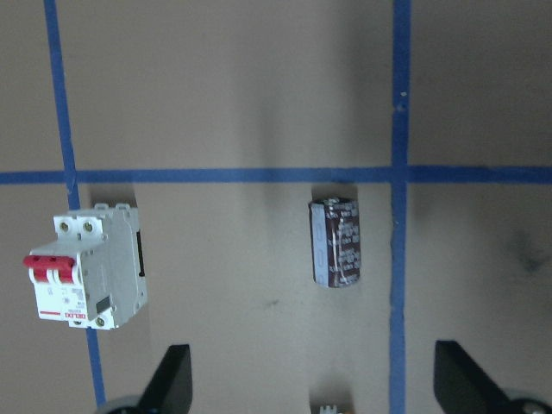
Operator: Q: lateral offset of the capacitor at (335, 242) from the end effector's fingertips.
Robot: right 2 cm
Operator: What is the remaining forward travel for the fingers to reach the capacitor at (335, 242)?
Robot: 8 cm
